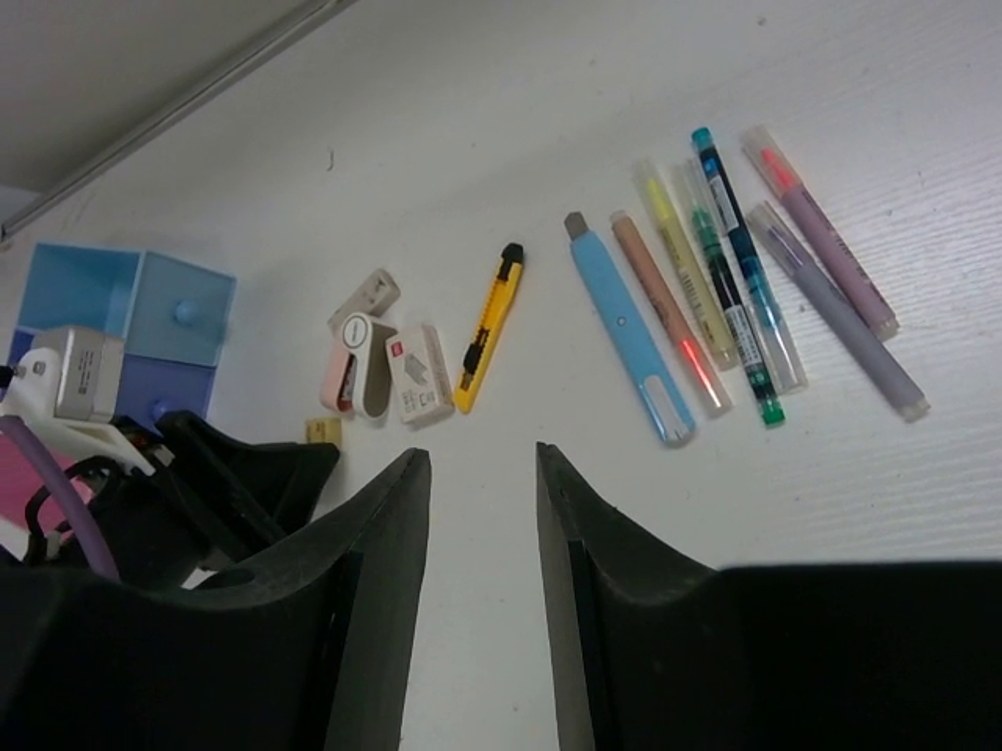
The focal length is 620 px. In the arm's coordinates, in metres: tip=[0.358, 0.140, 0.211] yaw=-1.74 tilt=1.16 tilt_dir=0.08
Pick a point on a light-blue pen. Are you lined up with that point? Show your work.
Light-blue pen: at (630, 329)
Going straight down, the gripper lands at: (677, 486)
Offset right in the image ≈ -0.016 m
Offset up in the image ≈ 0.080 m
Image right, in the arm's axes = (cos(yaw), sin(yaw)) = (cos(-1.74), sin(-1.74)) = (-0.168, -0.986)
Image up, in the arm's axes = (-sin(yaw), cos(yaw)) = (0.986, -0.168)
Move = offset right × image right + offset up × image up = -0.016 × (-0.168, -0.986) + 0.080 × (0.986, -0.168) = (0.082, 0.002) m
Target = tip + move = (0.358, 0.140) + (0.082, 0.002) = (0.440, 0.142) m
Length of the move = √(0.082² + 0.002²) = 0.082 m
Lined up (within 0.02 m)? 0.082 ≥ 0.02, so no
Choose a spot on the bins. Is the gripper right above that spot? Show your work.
Bins: at (141, 312)
Going straight down, the gripper lands at: (677, 486)
Offset right in the image ≈ -0.343 m
Offset up in the image ≈ 0.128 m
Image right, in the arm's axes = (cos(yaw), sin(yaw)) = (cos(-1.74), sin(-1.74)) = (-0.168, -0.986)
Image up, in the arm's axes = (-sin(yaw), cos(yaw)) = (0.986, -0.168)
Move = offset right × image right + offset up × image up = -0.343 × (-0.168, -0.986) + 0.128 × (0.986, -0.168) = (0.184, 0.317) m
Target = tip + move = (0.358, 0.140) + (0.184, 0.317) = (0.542, 0.457) m
Length of the move = √(0.184² + 0.317²) = 0.367 m
Lined up (within 0.02 m)? 0.367 ≥ 0.02, so no
